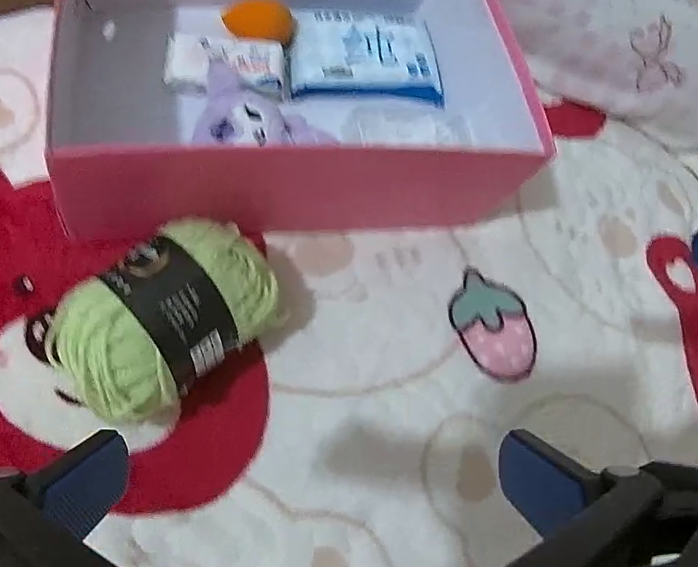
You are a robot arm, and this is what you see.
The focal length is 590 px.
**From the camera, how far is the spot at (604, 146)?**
50.9 cm

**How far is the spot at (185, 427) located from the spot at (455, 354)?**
18.1 cm

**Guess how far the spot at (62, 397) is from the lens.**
30.0 cm

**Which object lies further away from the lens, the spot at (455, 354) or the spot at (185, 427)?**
the spot at (455, 354)

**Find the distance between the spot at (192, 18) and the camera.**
42.0 cm

